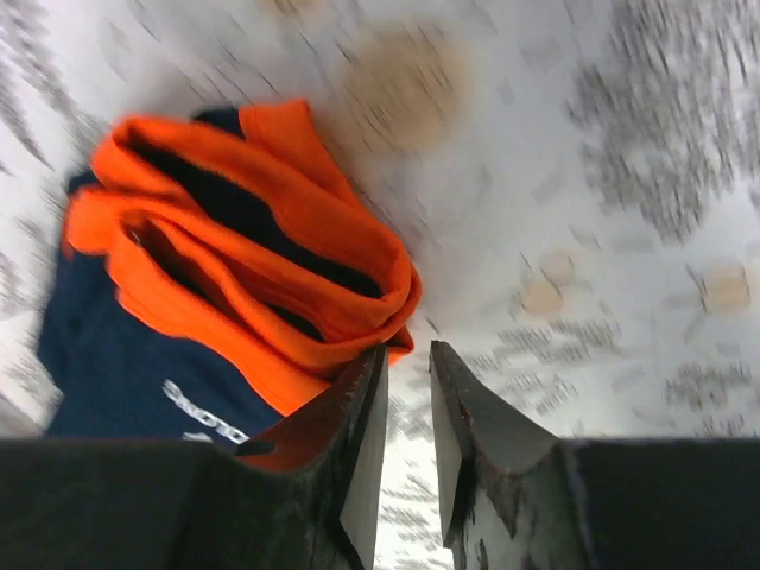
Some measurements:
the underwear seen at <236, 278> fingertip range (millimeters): 52
